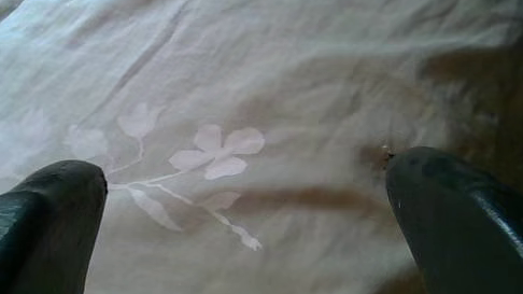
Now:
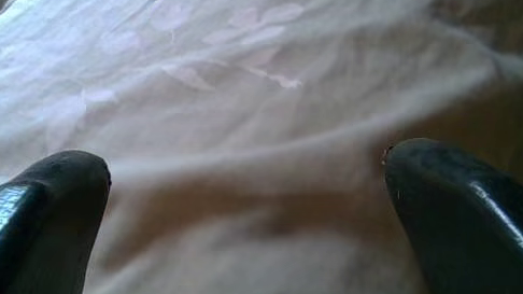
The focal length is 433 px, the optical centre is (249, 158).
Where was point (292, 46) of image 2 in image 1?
[252, 192]
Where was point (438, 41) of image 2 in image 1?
[377, 209]
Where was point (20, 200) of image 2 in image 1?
on the gripper
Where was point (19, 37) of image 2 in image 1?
out of view
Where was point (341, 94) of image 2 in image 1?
[292, 264]
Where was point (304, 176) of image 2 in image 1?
out of view
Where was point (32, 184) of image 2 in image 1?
on the gripper
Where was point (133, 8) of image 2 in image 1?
[100, 94]
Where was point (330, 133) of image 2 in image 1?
out of view
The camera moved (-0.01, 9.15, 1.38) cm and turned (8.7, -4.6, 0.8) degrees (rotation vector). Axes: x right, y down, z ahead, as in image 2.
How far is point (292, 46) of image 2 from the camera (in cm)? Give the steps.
In image 1: (252, 192)
Lens distortion: small
Without the rotation = (252, 192) rotated by (-8.7, 4.6, -0.8) degrees = (288, 259)
Parallax in y = 259 − 46 = 213 px
Pixels from centre = 259 − 158 = 101 px
Depth = (focal length × move down − pixels from centre × move ahead) / parallax = (433 × 9.15 − 101 × 1.38) / 213 = (3961.95 − 139.38) / 213 = 3822.57 / 213 = 17.9 cm
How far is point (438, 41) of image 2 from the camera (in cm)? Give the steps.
In image 1: (377, 209)
Lens distortion: small
Without the rotation = (377, 209) rotated by (-8.7, 4.6, -0.8) degrees = (422, 278)
Parallax in y = 278 − 41 = 237 px
Pixels from centre = 278 − 158 = 120 px
Depth = (focal length × move down − pixels from centre × move ahead) / parallax = (433 × 9.15 − 120 × 1.38) / 237 = (3961.95 − 165.6) / 237 = 3796.35 / 237 = 16.0 cm
